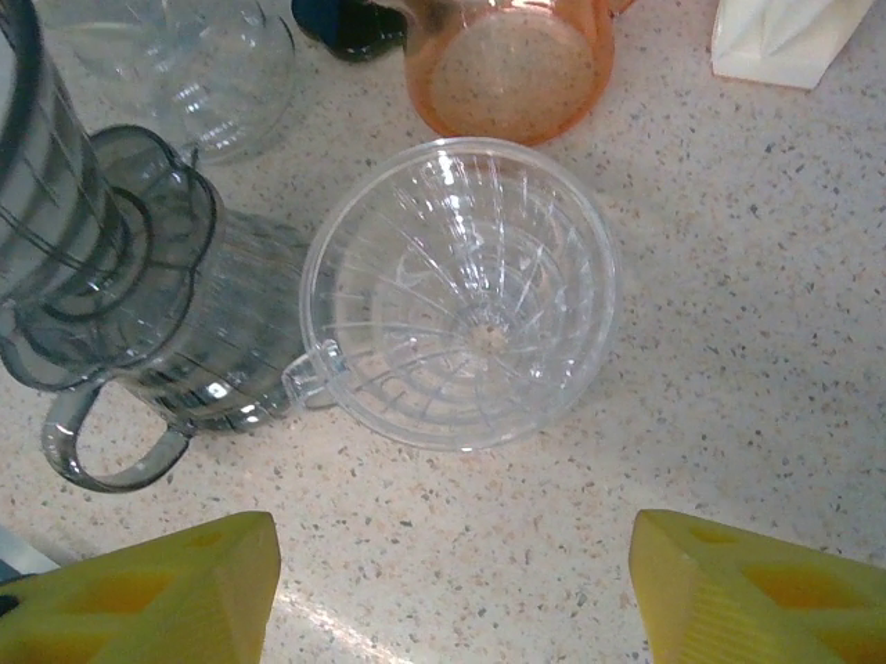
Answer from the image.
end effector lateral offset to the white filter seen at 780,42 ... 15.0 cm right
fingertip approach offset of the white filter seen at 780,42 ... 21.0 cm
the white filter seen at 780,42 vert. offset from the gripper's centerline, wrist cam ... 8.5 cm up
